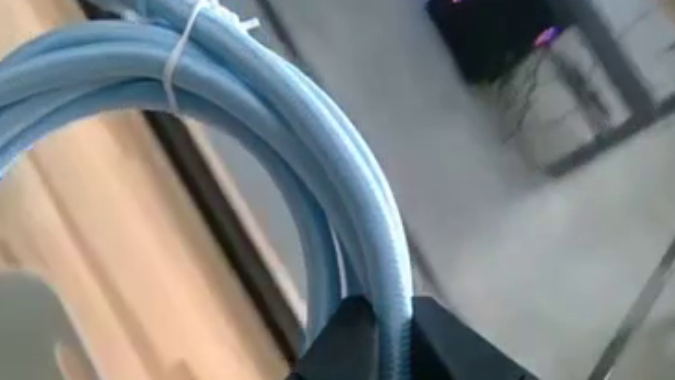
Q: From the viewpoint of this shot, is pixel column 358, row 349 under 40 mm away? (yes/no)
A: no
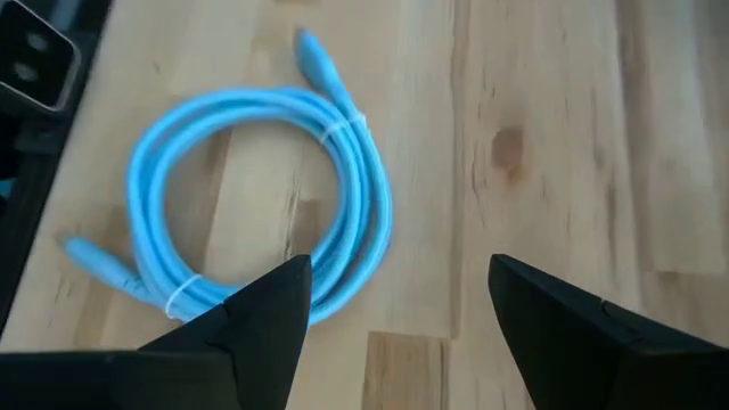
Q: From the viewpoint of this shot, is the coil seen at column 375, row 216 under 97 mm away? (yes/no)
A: no
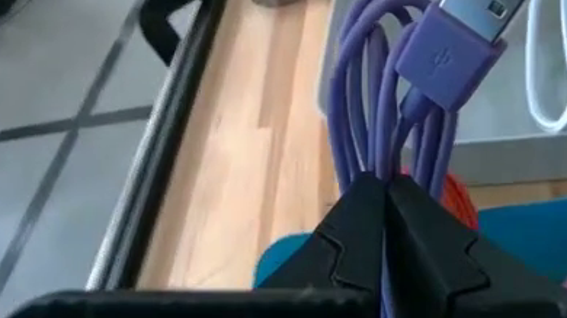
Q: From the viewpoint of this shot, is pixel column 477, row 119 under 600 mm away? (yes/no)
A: yes
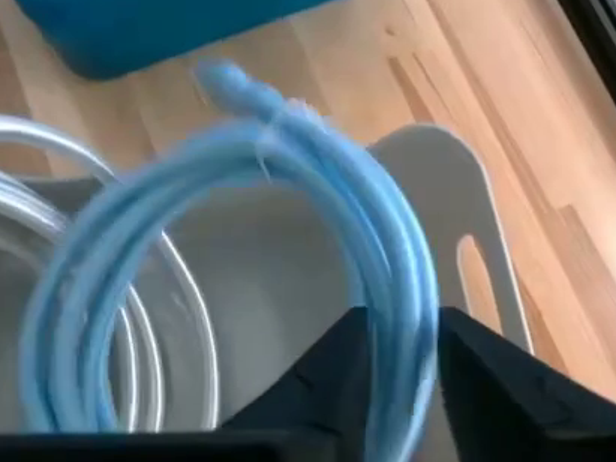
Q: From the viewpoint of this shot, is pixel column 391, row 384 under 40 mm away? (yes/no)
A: no
